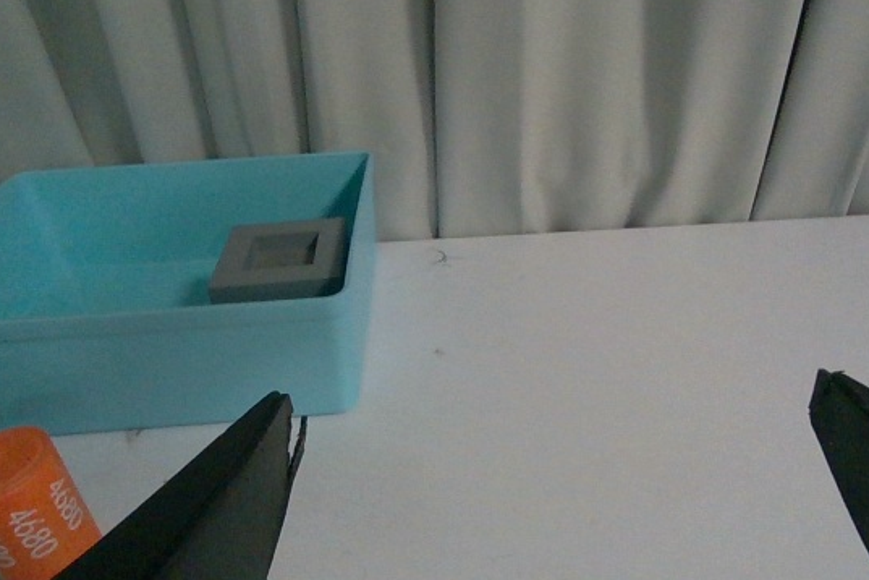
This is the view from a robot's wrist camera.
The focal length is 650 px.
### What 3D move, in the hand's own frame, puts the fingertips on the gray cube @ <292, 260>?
left 14.3 cm, down 17.2 cm, forward 33.0 cm

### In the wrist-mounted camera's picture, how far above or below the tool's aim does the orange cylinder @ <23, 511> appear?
down 19.1 cm

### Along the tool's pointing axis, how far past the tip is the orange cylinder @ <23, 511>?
12.6 cm

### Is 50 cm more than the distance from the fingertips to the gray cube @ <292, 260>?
yes

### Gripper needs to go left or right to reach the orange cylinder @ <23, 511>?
left

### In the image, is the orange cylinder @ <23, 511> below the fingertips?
yes

